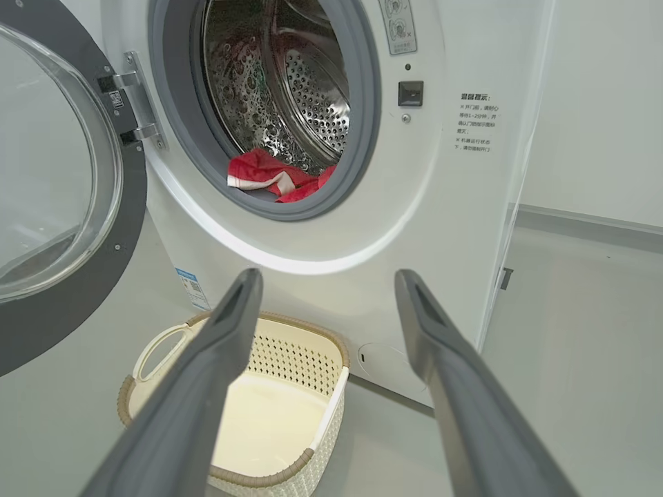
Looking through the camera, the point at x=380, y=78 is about 33 centimetres away.
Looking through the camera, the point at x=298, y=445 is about 47 centimetres away.
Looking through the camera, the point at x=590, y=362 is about 57 centimetres away.
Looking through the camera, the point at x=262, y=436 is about 49 centimetres away.
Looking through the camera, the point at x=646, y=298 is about 69 centimetres away.
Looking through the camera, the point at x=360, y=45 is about 32 centimetres away.
